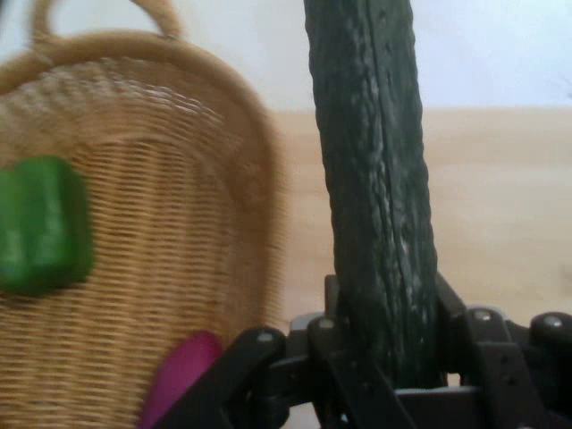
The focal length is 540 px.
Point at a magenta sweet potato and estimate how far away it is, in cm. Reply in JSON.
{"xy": [179, 372], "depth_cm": 30.1}
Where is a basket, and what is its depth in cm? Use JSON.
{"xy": [171, 267], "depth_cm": 37.6}
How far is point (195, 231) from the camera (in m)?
0.383
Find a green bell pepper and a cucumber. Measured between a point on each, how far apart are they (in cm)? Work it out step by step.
Green bell pepper: pixel (39, 223), depth ≈ 33.2 cm
Cucumber: pixel (380, 206), depth ≈ 14.2 cm
Offset in the image plane ≈ 17.5 cm
Depth offset = 33.2 - 14.2 = 19.0 cm
Straight-line distance = √(offset in the image plane² + depth offset²) = √(17.5² + 19.0²) = 25.8 cm
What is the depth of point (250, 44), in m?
0.439
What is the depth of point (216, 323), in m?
0.357
